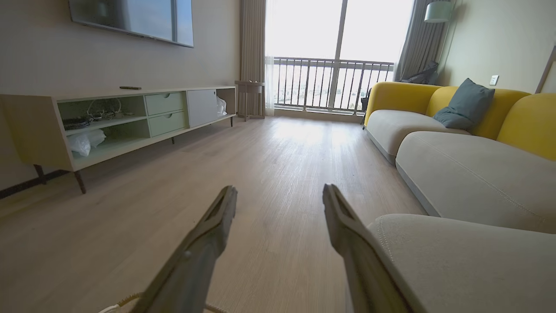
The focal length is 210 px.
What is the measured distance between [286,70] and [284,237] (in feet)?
9.560

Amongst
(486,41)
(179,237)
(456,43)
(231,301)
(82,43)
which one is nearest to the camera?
(231,301)

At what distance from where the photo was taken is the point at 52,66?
1063mm

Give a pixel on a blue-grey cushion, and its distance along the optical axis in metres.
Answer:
(464,104), 1.383 metres

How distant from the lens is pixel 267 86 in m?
3.125

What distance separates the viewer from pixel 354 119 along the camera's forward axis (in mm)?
3115

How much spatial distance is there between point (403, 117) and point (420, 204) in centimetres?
86.1

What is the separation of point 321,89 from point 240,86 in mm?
1207

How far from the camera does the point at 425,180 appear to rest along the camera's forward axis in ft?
3.461

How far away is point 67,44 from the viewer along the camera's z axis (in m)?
1.112

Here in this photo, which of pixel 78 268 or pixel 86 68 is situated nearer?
pixel 78 268

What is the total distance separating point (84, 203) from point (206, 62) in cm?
184.5

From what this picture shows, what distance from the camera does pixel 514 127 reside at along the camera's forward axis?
3.732 feet

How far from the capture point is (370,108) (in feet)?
7.984

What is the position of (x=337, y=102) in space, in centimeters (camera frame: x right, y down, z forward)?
(90.2, -81.5, 325.5)

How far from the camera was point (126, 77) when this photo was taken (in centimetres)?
148.0

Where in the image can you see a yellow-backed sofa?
[456,130]

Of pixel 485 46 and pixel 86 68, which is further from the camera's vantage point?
pixel 485 46

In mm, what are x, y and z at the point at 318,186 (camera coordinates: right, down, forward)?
(241, 179, 1269)
